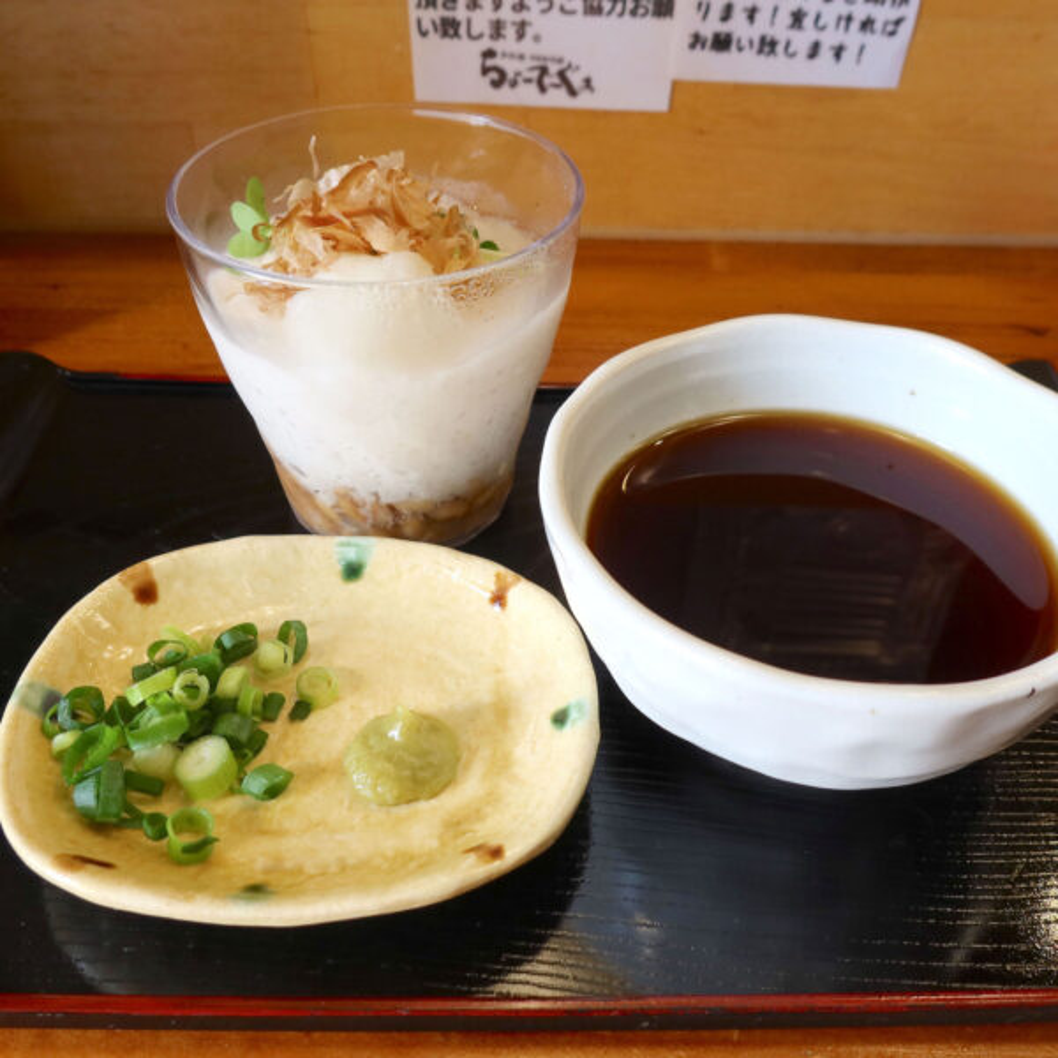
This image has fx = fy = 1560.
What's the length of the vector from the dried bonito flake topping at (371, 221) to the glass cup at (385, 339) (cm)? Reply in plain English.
A string stretched from the dried bonito flake topping at (371, 221) to the glass cup at (385, 339) would measure 2.6 cm.
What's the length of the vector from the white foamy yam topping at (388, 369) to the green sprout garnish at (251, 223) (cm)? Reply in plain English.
A string stretched from the white foamy yam topping at (388, 369) to the green sprout garnish at (251, 223) would measure 5.9 cm.
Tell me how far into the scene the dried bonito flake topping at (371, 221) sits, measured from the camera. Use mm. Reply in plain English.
The estimated depth of the dried bonito flake topping at (371, 221) from the camera is 315 mm.
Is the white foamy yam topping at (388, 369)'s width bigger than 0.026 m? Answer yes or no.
Yes
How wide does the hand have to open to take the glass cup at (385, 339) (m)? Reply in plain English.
The real width of the glass cup at (385, 339) is roughly 0.091 m.
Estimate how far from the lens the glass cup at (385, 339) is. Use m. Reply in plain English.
The z-distance from the camera to the glass cup at (385, 339) is 0.308 m.
